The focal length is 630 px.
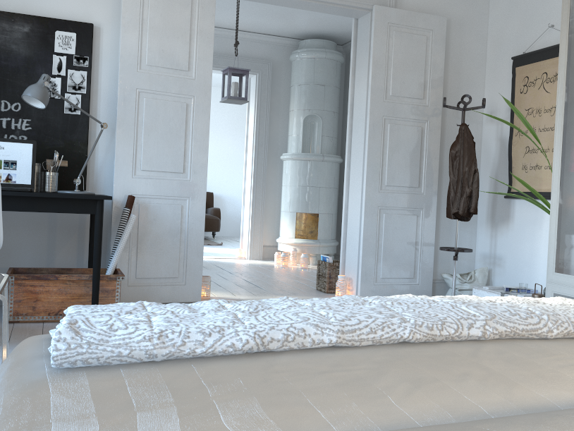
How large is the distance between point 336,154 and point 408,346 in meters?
6.80

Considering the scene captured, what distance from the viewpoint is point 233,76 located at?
5.99m

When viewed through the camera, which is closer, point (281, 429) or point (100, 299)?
point (281, 429)

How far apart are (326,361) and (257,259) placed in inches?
273

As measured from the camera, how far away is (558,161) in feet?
11.8

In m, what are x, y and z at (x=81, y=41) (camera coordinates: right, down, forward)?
(-1.38, -1.16, 4.16)

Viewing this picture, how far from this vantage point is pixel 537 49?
15.8 feet

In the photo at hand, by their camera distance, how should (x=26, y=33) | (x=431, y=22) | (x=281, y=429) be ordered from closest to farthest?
(x=281, y=429)
(x=26, y=33)
(x=431, y=22)

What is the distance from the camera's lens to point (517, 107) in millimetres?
4934

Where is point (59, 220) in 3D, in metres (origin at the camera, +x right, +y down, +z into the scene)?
(-1.54, 0.03, 4.22)

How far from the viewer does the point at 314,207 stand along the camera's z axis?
7484 millimetres

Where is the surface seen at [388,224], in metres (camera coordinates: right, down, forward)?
(0.82, 0.07, 5.02)

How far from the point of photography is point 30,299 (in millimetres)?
3620

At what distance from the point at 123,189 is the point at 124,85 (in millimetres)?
699

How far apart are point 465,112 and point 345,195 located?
1251mm

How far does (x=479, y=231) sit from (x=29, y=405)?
5.01 metres

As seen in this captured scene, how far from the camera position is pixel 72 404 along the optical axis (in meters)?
0.77

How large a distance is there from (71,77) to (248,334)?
143 inches

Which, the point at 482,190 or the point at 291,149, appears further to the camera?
the point at 291,149

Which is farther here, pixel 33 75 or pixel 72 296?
pixel 33 75

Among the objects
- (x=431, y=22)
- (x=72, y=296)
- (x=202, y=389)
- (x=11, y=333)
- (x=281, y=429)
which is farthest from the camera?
(x=431, y=22)

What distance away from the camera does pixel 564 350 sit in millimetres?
1093

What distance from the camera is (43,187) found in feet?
12.8
